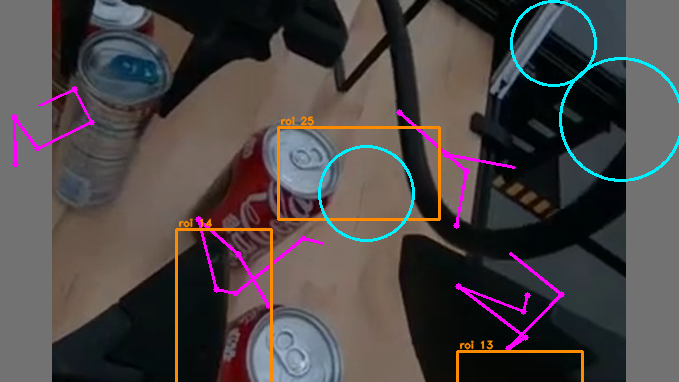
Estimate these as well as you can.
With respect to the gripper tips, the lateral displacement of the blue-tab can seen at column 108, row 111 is 0.09 metres to the left.
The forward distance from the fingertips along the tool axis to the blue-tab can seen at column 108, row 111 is 0.19 metres.
